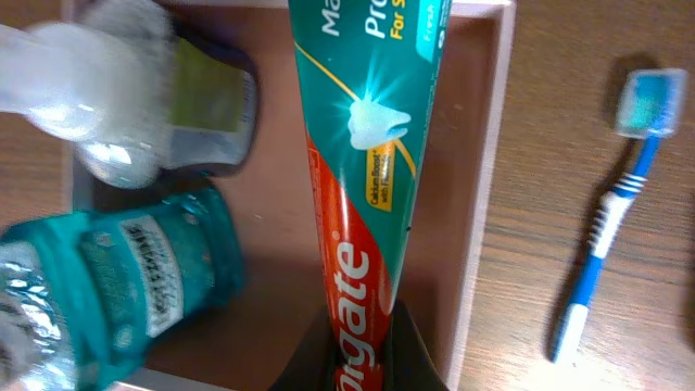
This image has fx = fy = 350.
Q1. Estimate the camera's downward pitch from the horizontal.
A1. 78°

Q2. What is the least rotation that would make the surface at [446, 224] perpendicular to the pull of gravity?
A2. 2°

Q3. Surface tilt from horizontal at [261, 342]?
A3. 86°

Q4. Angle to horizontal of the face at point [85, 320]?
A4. 71°

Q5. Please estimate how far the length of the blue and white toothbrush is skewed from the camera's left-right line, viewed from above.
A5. 80°

